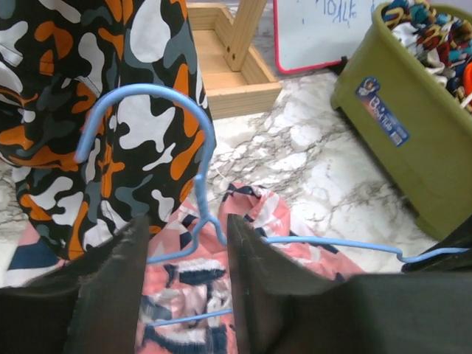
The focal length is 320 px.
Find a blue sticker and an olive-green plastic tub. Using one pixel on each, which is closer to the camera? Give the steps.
Blue sticker: pixel (368, 88), depth ≈ 50.7 cm
Olive-green plastic tub: pixel (448, 167), depth ≈ 42.3 cm
Comparison: 42.3 < 50.7
Closer: olive-green plastic tub
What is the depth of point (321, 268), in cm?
36.0
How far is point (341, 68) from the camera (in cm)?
67.9
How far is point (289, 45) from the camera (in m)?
0.585
